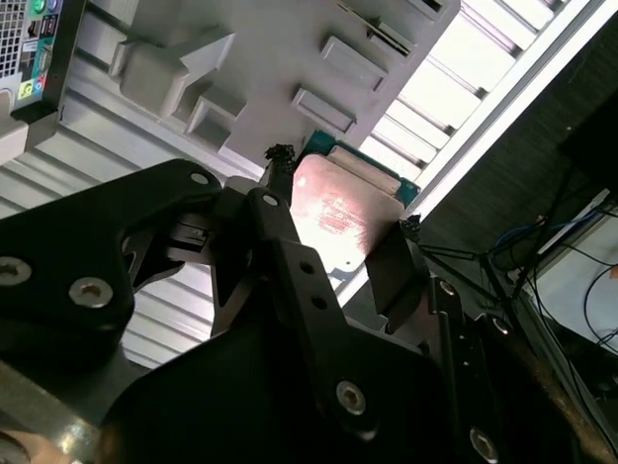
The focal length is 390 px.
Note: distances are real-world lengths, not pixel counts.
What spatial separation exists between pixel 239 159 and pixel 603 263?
134.9cm

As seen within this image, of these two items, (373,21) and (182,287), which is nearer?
(373,21)

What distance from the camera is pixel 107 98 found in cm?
36.2

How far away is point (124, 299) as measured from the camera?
65 millimetres

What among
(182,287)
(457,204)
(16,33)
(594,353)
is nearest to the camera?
(16,33)

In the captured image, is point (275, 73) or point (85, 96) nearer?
point (275, 73)

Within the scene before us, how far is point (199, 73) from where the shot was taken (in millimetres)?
281

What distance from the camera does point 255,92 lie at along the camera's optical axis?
343 millimetres

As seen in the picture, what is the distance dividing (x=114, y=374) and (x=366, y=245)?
0.346 feet

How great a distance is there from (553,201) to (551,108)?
0.33m

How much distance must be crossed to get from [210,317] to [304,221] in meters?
0.40

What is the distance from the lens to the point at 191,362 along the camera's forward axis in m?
0.06

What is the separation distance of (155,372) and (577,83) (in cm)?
139.6

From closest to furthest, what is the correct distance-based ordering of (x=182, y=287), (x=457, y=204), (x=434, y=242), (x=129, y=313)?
(x=129, y=313) < (x=182, y=287) < (x=457, y=204) < (x=434, y=242)

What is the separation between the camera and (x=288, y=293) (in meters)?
0.08

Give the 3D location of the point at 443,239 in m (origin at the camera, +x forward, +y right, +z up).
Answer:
(1.432, 0.491, -0.029)

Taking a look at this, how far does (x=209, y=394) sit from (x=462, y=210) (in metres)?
1.42

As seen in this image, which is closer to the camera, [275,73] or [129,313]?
[129,313]

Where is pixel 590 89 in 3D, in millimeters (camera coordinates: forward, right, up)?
(1120, 815, 412)

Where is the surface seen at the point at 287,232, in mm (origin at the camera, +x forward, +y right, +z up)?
(99, -5, 0)

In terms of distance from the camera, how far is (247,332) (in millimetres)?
74

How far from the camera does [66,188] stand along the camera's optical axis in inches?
16.37

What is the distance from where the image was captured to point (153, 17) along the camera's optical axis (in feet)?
1.04
